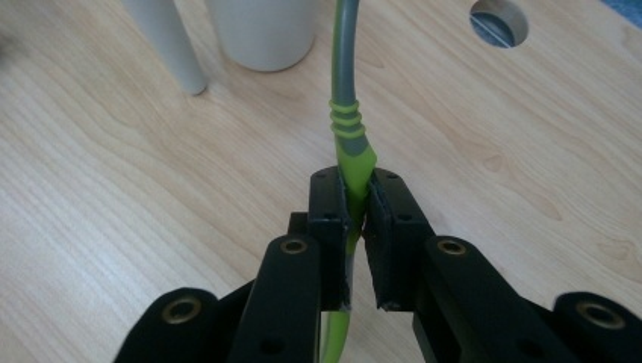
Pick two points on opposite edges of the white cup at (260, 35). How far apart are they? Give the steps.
Physical size ~ 6.0 cm
Endpoints: (217, 35), (312, 35)
Size in the image = 312 - 217 = 95 px
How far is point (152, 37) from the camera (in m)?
0.161
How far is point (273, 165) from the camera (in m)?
0.215
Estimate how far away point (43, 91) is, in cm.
21.5
